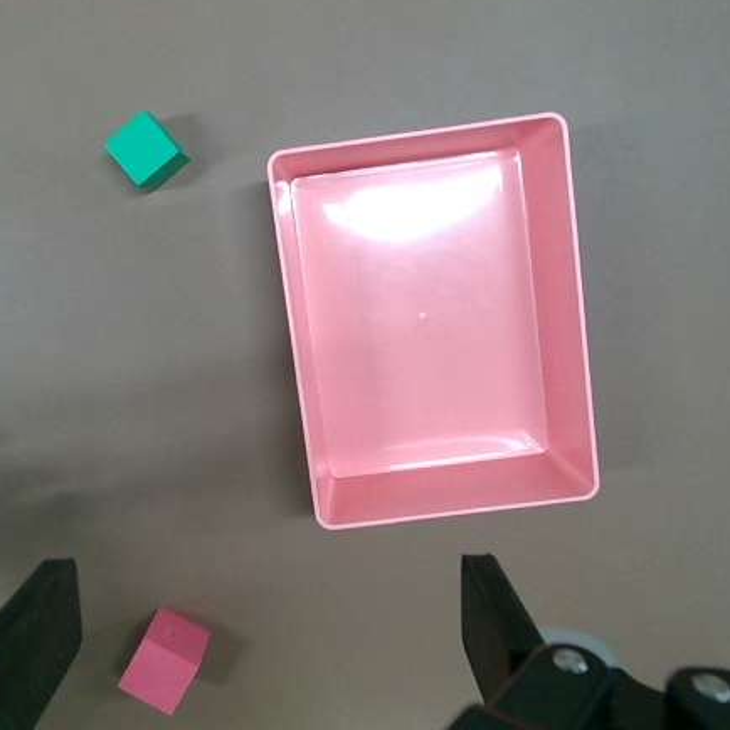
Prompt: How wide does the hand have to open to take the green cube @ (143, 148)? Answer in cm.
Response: 5.1

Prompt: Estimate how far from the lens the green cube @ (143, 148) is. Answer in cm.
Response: 57.7

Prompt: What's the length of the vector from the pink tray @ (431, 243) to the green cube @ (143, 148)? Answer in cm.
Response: 27.8

